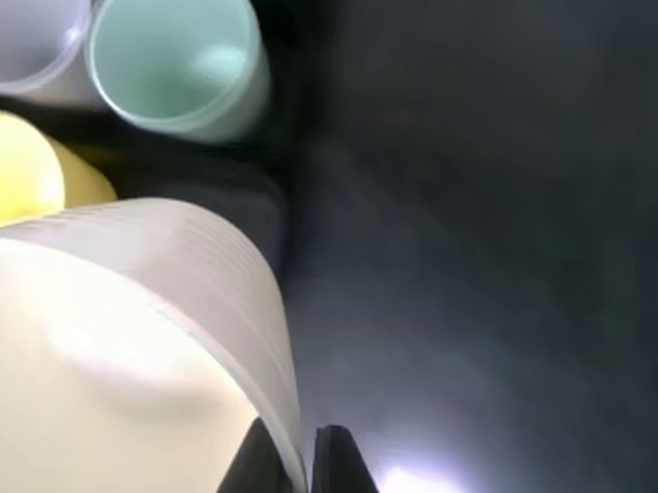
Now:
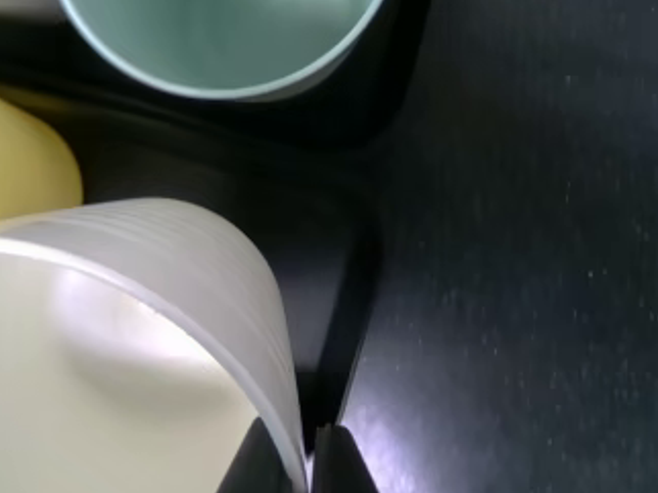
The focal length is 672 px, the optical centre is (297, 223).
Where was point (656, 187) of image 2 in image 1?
[465, 172]
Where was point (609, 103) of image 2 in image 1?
[430, 124]
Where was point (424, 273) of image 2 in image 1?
[328, 237]
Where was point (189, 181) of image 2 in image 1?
[185, 194]
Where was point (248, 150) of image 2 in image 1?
[218, 173]
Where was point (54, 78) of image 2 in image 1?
[105, 142]
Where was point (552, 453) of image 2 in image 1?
[420, 347]
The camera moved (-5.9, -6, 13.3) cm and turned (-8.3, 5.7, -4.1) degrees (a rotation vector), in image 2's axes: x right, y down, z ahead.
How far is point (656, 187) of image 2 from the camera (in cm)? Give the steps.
Match in image 1: (465, 172)
Lens distortion: small
With the camera's turn undone = (465, 172) rotated by (8.3, -5.7, 4.1) degrees = (405, 84)
Disparity in x = 405 − 656 = -251 px
Pixels from centre = 405 − 297 = 108 px
Depth = (focal length × move right − pixels from centre × move ahead) ÷ disparity = (672 × (-5.9) − 108 × 13.3) ÷ (-251) = (-3964.8 − 1436.4) ÷ (-251) = -5401.2 ÷ (-251) = 21.5 cm
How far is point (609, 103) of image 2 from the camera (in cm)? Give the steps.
Match in image 1: (430, 124)
Lens distortion: small
With the camera's turn undone = (430, 124) rotated by (8.3, -5.7, 4.1) degrees = (375, 32)
Disparity in x = 375 − 609 = -234 px
Pixels from centre = 375 − 297 = 78 px
Depth = (focal length × move right − pixels from centre × move ahead) ÷ disparity = (672 × (-5.9) − 78 × 13.3) ÷ (-234) = (-3964.8 − 1037.4) ÷ (-234) = -5002.2 ÷ (-234) = 21.4 cm
